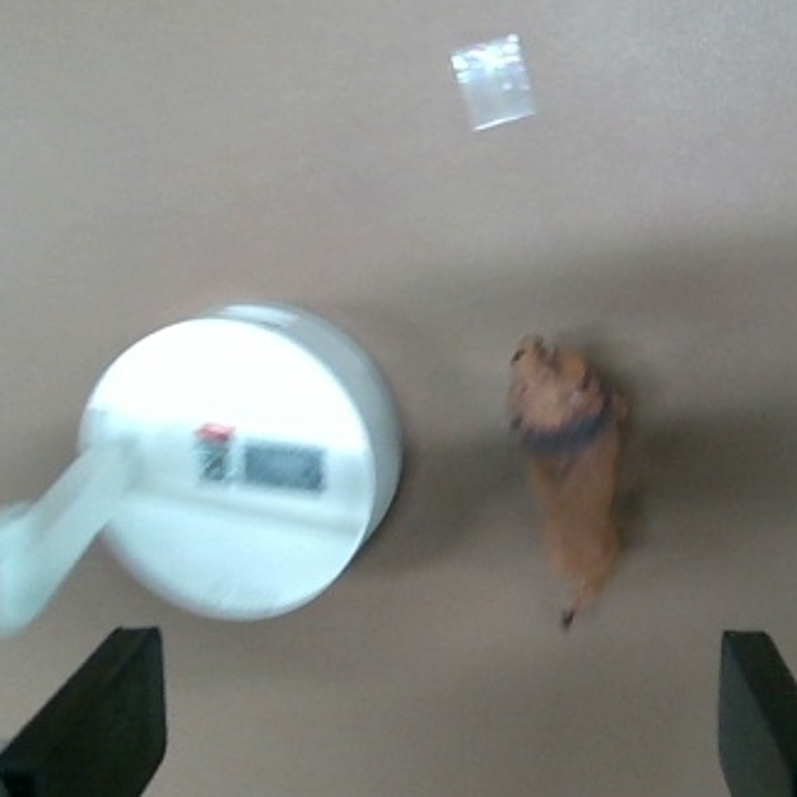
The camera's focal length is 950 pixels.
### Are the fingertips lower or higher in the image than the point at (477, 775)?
higher

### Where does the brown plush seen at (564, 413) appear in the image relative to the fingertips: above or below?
above

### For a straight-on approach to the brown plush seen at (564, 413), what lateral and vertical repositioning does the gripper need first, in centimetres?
right 2.8; up 1.6

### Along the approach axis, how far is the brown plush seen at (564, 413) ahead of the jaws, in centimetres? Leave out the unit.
12.2

